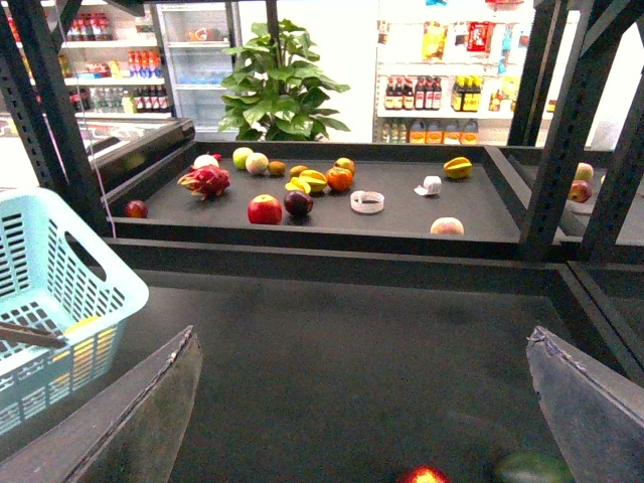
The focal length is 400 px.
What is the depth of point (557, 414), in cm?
8.7
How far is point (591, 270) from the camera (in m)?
0.789
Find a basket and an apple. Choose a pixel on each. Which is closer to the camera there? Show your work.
Basket: at (50, 291), depth ≈ 66.3 cm
Apple: at (265, 208), depth ≈ 106.7 cm
Depths: 66.3 < 106.7
Answer: basket
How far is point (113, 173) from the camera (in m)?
1.211
